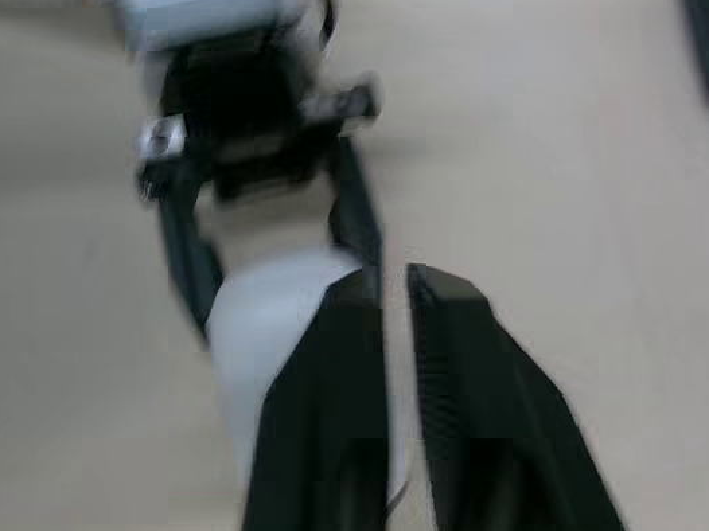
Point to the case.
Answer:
(267,324)

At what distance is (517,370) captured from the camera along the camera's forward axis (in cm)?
6.7

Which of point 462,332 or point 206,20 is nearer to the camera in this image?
point 462,332

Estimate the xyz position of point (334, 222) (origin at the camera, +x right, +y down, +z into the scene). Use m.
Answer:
(-0.007, -0.015, 0.181)

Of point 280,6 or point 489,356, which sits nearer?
point 489,356

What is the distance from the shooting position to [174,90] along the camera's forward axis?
15.9cm

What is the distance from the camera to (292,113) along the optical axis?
16.3 centimetres

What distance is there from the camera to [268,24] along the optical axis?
0.447 ft

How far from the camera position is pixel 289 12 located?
0.134 meters

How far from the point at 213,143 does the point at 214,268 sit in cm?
3.9

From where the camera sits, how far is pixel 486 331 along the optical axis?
2.81 inches

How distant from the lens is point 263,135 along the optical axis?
0.163 meters

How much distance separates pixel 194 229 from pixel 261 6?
0.071 m

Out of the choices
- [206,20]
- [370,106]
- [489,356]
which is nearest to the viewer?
[489,356]

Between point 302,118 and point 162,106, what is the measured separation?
4.6cm

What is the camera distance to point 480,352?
0.223 feet

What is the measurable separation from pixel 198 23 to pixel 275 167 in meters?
0.066

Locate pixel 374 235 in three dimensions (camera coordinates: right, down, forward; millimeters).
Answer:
(7, -10, 177)
